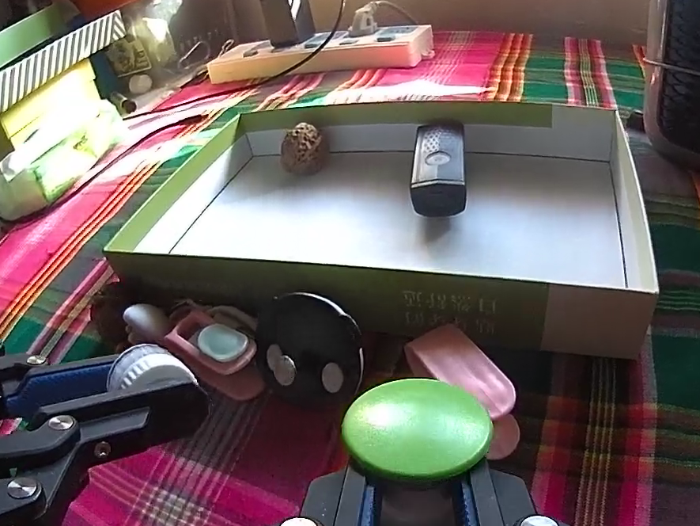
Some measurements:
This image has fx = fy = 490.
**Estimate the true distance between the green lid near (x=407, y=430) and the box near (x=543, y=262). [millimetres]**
130 mm

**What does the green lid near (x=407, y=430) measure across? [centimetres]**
3.2 cm

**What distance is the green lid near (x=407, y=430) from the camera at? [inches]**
4.0 in

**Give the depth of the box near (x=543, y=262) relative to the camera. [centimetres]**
20.7 cm

